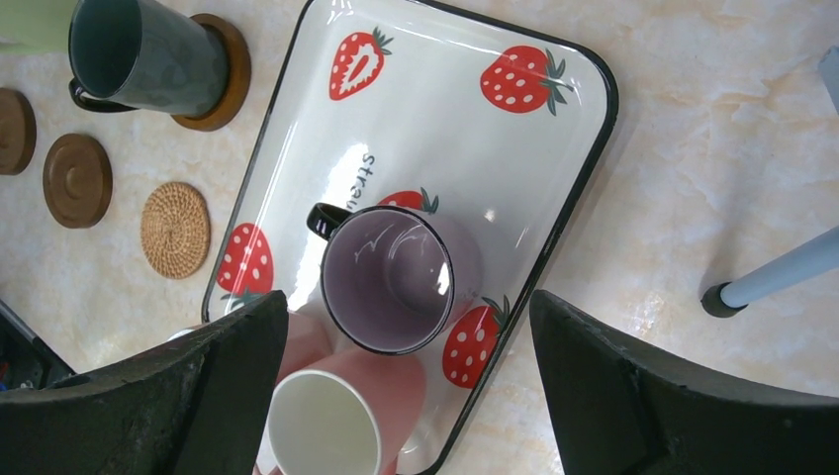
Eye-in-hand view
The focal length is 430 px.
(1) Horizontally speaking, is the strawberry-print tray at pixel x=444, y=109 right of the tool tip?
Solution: Yes
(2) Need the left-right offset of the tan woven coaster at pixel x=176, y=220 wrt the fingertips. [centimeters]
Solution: Looks like 24 centimeters left.
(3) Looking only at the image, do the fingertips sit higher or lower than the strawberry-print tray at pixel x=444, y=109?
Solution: In the image, the fingertips appear lower than the strawberry-print tray at pixel x=444, y=109.
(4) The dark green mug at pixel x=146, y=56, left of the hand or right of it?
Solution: Left, as far as I can tell.
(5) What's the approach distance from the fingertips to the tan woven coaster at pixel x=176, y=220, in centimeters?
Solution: I'd say 22 centimeters.
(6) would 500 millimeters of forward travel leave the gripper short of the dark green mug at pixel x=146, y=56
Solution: No
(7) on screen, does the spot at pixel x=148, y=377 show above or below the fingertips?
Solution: In the photo, the spot at pixel x=148, y=377 is below the fingertips.
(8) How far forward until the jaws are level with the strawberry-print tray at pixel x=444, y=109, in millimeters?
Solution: Estimated 207 millimeters.
